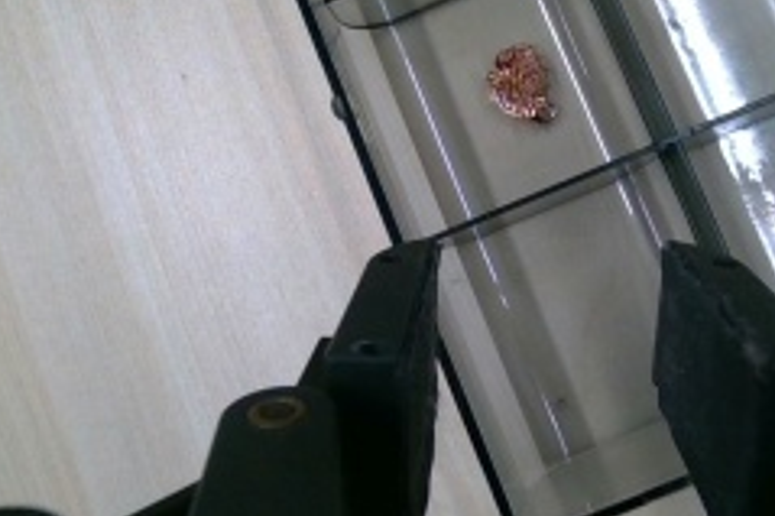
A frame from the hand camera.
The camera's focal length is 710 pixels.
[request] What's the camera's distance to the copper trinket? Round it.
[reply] Roughly 0.18 meters
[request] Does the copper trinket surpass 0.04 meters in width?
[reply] No
